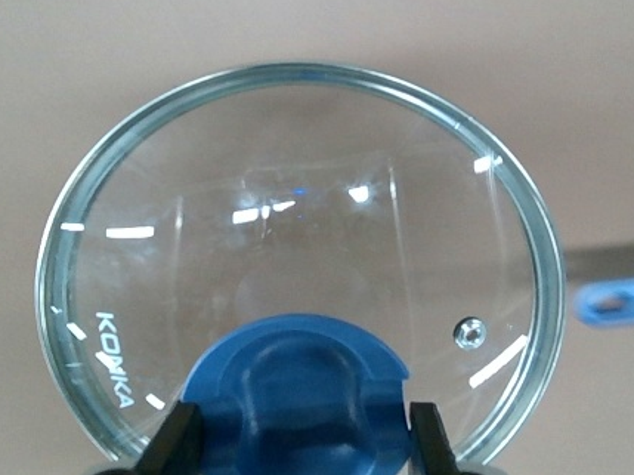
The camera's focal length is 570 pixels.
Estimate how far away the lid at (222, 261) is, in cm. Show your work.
True span ≈ 17.7 cm
Opposite edges: (39, 260), (560, 264)
Apparent span = √((560 − 39)² + (264 − 260)²) = 521 px
Depth = focal length × true span / apparent span = 570 × 17.7 / 521 = 19.4 cm
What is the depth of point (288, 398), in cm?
14.9
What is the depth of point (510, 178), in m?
0.195
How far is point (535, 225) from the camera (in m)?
0.200
